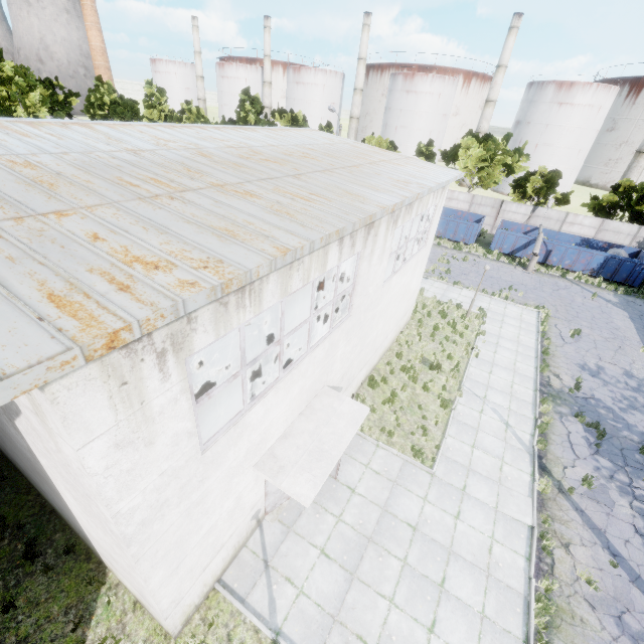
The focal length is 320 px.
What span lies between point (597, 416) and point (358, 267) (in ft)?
43.9

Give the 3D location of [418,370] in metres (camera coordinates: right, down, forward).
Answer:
(4.37, 2.22, 14.65)

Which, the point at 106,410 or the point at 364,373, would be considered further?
the point at 364,373

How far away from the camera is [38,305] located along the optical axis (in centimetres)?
287

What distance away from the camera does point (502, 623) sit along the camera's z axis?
7.78m

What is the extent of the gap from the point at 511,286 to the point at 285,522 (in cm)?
2263

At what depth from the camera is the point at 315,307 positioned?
19172 mm

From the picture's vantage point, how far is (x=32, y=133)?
7086mm

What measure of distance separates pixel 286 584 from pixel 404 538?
135 inches

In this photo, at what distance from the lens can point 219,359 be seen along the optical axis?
571 inches

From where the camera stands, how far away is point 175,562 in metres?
5.86

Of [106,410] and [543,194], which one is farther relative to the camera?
[543,194]

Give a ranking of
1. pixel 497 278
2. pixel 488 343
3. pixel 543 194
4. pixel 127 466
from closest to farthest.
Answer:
pixel 127 466 < pixel 488 343 < pixel 497 278 < pixel 543 194

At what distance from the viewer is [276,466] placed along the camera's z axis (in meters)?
7.33

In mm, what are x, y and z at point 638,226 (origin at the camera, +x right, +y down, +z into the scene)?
(29792, -8952, 30312)

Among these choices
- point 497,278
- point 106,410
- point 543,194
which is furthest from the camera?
point 543,194

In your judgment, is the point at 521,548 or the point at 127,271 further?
the point at 521,548

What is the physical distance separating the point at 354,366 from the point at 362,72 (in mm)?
71601

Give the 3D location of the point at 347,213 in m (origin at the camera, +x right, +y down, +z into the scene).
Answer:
(0.53, -2.24, 6.67)

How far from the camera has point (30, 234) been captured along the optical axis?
3.77 metres

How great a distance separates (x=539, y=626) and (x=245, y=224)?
11251mm

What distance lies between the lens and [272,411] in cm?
711

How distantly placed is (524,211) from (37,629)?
42.9m
